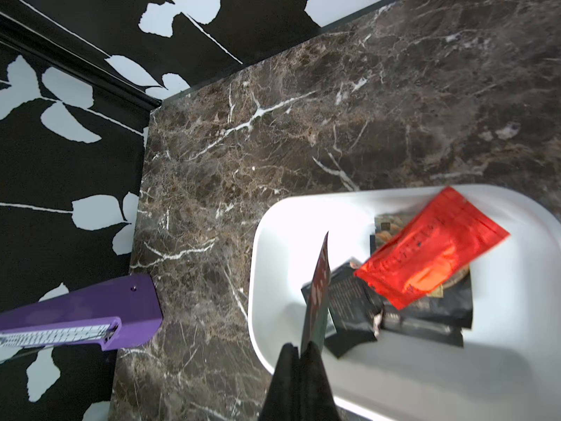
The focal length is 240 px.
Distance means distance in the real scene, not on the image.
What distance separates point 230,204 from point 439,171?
28.7 cm

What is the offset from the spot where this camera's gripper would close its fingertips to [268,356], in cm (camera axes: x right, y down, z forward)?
(-1.9, 8.1, 13.7)

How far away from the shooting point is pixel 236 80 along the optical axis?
1.372 feet

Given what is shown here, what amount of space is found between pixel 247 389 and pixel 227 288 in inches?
5.10

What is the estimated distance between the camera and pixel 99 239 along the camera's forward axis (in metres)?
0.536

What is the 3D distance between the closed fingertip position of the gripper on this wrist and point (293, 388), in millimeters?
28

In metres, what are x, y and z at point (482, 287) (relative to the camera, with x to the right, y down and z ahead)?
(0.172, 0.061, 0.188)

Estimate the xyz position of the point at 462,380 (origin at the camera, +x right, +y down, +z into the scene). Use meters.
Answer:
(0.152, 0.132, 0.183)

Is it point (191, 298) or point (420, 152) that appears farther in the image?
point (191, 298)

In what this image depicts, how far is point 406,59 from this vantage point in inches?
10.01

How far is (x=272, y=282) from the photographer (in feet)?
0.886

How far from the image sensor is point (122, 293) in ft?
1.426

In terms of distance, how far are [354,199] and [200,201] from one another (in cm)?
30.8

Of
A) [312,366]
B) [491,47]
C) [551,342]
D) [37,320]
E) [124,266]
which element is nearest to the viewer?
[312,366]

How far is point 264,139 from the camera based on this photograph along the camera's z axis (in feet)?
1.188

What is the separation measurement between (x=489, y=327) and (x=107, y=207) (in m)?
0.670

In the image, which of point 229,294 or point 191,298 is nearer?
point 229,294

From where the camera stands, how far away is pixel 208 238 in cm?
40.6

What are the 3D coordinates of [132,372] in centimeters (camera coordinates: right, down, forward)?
(-29.4, 30.1, 48.4)

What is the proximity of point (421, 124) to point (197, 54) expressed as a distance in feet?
1.310

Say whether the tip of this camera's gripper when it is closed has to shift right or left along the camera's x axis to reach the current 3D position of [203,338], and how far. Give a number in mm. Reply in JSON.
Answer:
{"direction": "left", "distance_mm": 129}

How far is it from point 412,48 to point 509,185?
16.7cm

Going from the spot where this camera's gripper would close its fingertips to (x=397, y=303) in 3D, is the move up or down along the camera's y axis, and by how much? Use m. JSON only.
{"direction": "down", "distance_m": 0.025}

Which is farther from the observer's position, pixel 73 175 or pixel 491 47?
pixel 73 175

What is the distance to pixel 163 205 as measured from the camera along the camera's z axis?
502mm

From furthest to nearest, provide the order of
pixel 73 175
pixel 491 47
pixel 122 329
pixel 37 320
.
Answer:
pixel 73 175 > pixel 122 329 > pixel 37 320 > pixel 491 47

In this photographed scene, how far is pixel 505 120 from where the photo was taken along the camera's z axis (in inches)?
7.75
